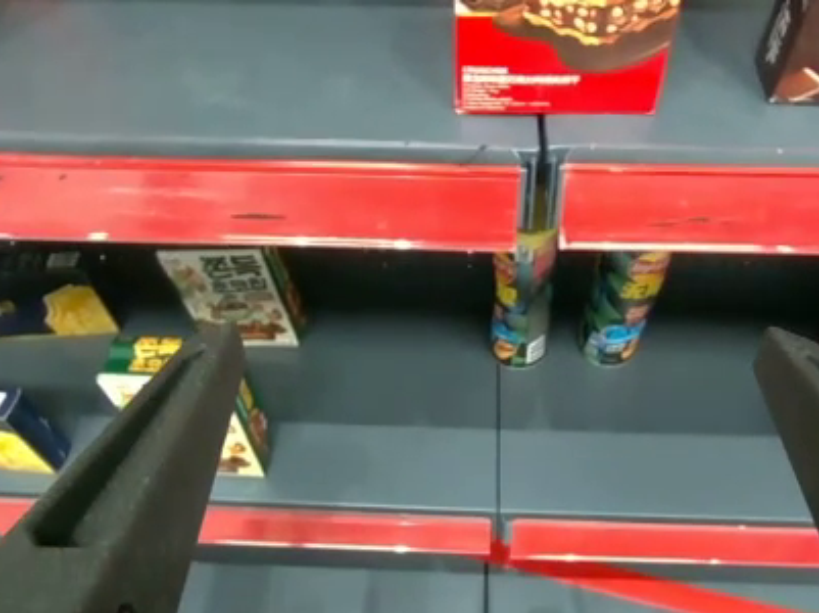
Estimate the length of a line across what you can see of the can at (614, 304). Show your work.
Actual size ≈ 6.2 cm
Edge pixels: (591, 298), (648, 314)
Size in pixels = √((648 - 591)² + (314 - 298)²) = 59 px
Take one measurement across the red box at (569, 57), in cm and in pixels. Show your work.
Actual size ≈ 10.4 cm
Edge pixels: (456, 57), (666, 57)
Size in pixels = 666 - 456 = 210 px
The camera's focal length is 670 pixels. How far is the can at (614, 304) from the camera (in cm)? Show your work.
Distance = focal length · actual size / size in pixels = 670 · 6.2 / 59 = 70.4 cm
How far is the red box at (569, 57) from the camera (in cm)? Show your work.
Distance = focal length · actual size / size in pixels = 670 · 10.4 / 210 = 33.2 cm
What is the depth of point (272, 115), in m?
0.338
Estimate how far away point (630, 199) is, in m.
0.340
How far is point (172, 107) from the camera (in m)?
0.339
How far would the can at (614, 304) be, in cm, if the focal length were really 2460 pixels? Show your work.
Distance = focal length · actual size / size in pixels = 2460 · 6.2 / 59 = 258.5 cm
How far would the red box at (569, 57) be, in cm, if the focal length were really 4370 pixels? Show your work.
Distance = focal length · actual size / size in pixels = 4370 · 10.4 / 210 = 216.4 cm
